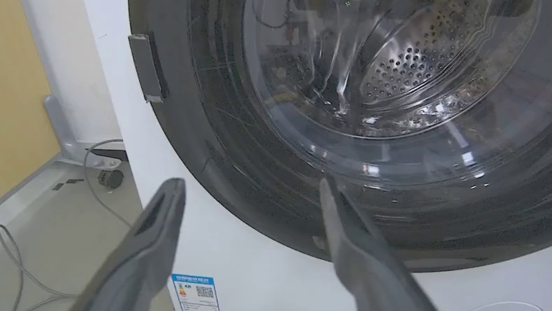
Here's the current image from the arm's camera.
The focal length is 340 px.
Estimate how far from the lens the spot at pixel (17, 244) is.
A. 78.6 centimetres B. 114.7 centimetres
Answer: A
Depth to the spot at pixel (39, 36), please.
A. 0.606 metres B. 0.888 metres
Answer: B
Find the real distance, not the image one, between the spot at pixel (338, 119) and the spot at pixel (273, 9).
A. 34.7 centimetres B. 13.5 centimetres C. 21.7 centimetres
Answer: B
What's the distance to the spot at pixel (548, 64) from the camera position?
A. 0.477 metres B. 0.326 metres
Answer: B
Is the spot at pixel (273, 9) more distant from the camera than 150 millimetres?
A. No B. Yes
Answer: B
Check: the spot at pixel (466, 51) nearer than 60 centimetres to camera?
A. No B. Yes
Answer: B
